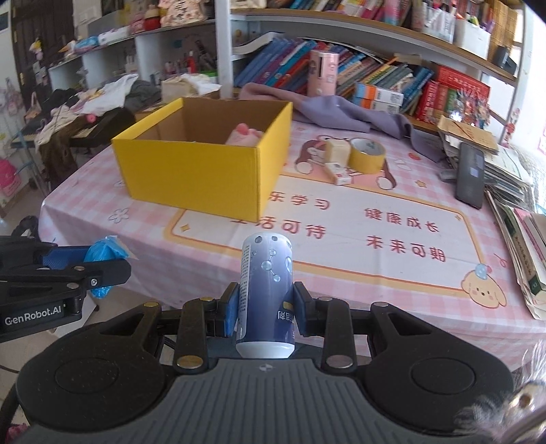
Query: Tell me how far into the scene the yellow tape roll seen at (368, 155) sits, measured from the camera. [centimeters]
Result: Its depth is about 45.2 cm.
Query: Camera-to-purple cloth seen at (341, 114) range? [centimeters]
Result: 61.4 cm or so.
Query: Note to self: check how much farther the small white packet seen at (337, 173) is from the camera than the blue-and-white can seen at (266, 290). [centimeters]
Result: The small white packet seen at (337, 173) sits 31.7 cm further back.
Query: How far away does the black phone seen at (470, 179) sit from the point where this was shot? [centimeters]
Result: Approximately 42.5 cm.
Query: which one closer to camera, the cream block seen at (336, 150) or the printed mat seen at (341, 222)?
Result: The printed mat sits closer.
Query: I want to know how far point (97, 223) is from the camera. [centimeters]
Result: Estimated at 36.6 cm.
